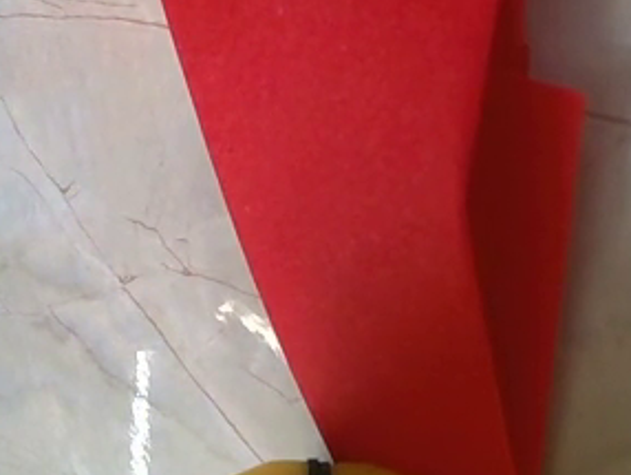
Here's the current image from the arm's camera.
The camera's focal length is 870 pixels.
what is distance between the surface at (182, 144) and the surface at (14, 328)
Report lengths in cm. Approx. 6.1 cm.
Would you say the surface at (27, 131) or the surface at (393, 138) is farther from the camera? The surface at (27, 131).
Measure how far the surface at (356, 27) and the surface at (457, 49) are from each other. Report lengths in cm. Approx. 0.9 cm.
